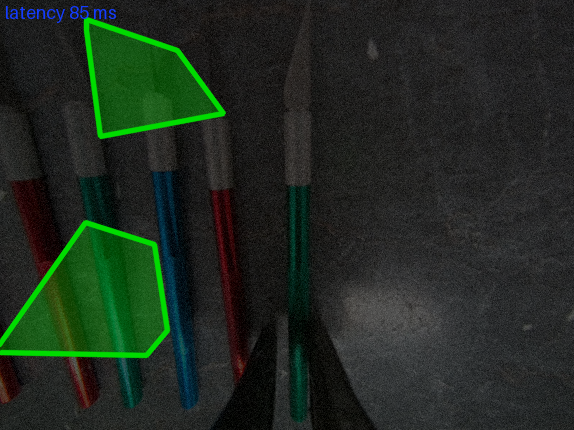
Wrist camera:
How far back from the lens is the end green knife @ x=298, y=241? 0.081 m
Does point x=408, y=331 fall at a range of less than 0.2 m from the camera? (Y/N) Y
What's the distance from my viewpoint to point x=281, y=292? 0.093 m
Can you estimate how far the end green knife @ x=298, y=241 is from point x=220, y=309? 0.043 m
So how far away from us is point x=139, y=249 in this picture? 0.092 m
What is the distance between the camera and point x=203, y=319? 0.099 m
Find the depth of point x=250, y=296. 0.094 m
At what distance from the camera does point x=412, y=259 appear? 0.085 m
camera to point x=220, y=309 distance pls 0.097 m
